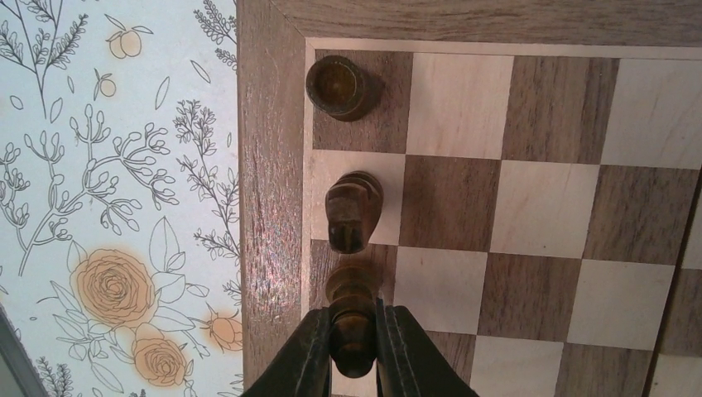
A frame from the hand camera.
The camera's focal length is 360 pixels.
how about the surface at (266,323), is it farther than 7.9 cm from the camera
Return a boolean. true
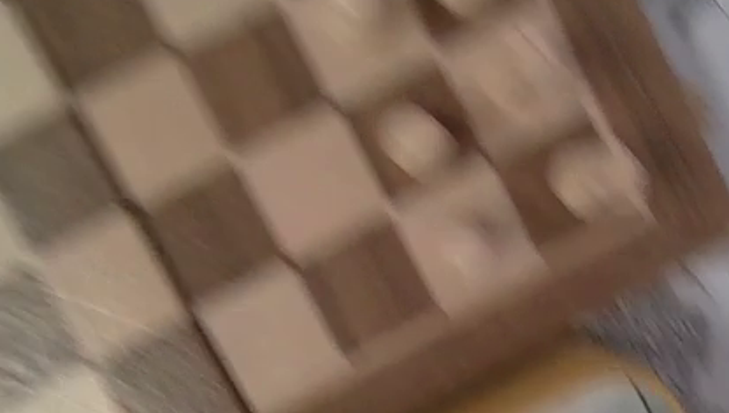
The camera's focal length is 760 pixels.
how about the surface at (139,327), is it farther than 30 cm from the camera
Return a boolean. false
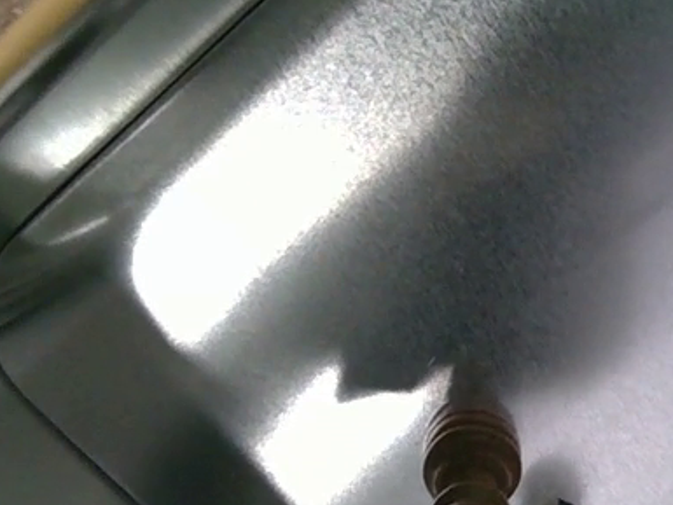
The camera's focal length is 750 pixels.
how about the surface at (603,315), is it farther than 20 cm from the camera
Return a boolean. false
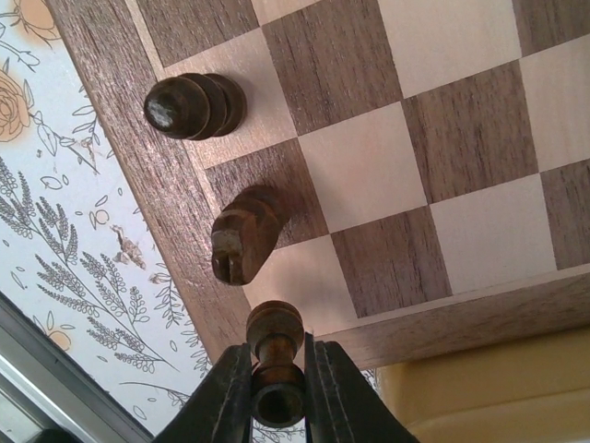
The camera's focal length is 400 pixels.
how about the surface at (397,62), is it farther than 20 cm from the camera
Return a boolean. false
